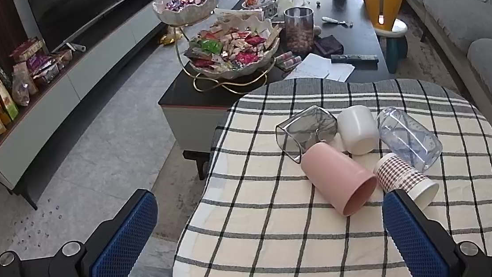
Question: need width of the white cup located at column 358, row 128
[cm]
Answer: 6.6 centimeters

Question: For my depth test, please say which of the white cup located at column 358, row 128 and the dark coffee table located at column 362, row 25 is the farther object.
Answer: the dark coffee table

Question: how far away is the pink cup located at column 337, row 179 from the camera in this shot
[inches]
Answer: 14.3 inches

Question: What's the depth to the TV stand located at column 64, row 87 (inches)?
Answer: 46.0 inches

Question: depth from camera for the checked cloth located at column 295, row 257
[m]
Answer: 0.342 meters

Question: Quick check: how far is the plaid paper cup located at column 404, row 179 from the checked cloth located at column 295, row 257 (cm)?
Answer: 18.9 centimeters

